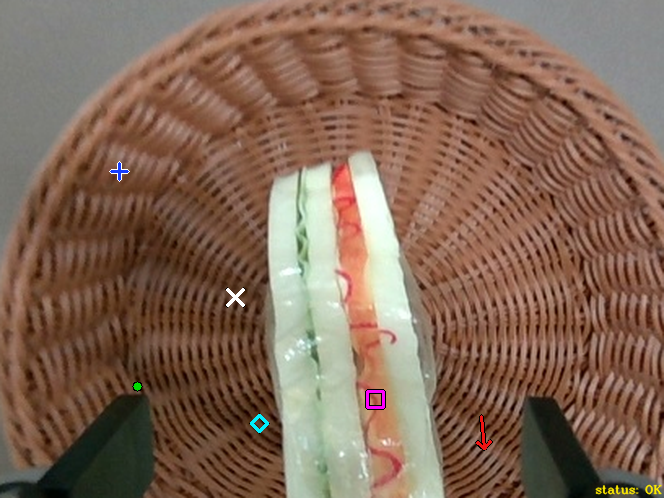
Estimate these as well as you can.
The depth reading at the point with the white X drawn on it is 11.8 in.
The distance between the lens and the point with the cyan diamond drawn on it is 12.2 in.
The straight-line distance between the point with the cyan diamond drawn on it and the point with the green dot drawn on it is 2.4 in.
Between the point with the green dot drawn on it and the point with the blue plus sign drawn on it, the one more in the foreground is the point with the blue plus sign drawn on it.
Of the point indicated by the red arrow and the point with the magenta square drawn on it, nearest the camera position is the point with the magenta square drawn on it.
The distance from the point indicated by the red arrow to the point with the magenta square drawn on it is 5.1 in.
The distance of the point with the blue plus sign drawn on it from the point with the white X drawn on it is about 3.0 in.
